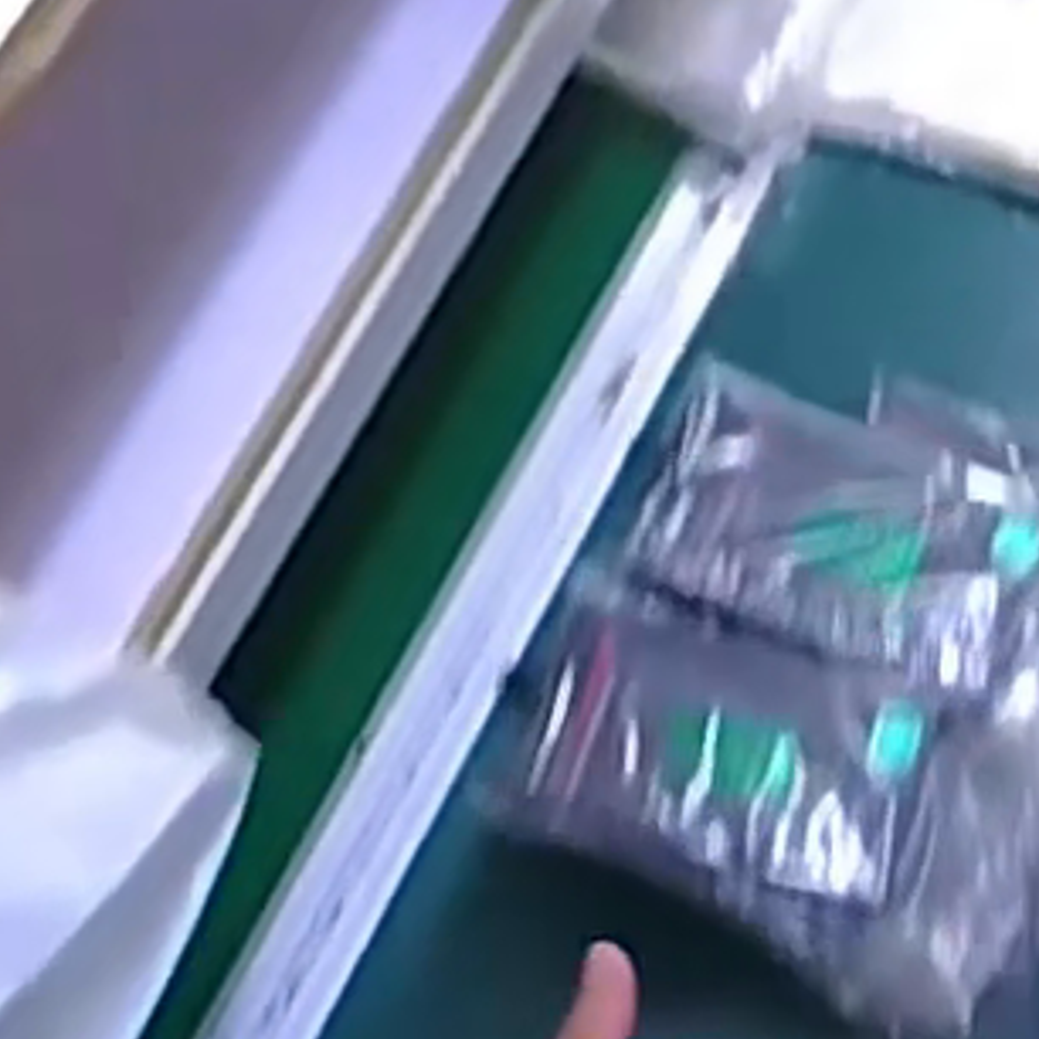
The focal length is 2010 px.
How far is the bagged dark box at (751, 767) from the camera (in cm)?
70.7
